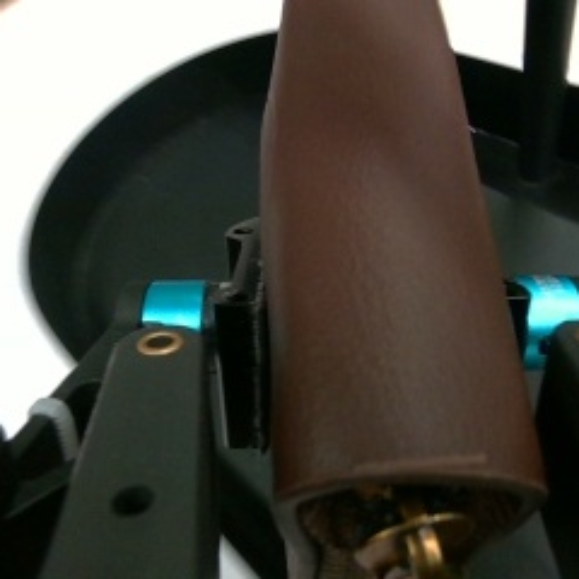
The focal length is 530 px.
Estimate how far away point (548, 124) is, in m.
0.151
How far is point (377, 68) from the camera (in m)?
0.079
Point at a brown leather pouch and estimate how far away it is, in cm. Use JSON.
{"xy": [377, 242], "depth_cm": 6.5}
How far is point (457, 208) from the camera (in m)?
0.071
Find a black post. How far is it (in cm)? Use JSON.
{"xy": [548, 83], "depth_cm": 14.0}
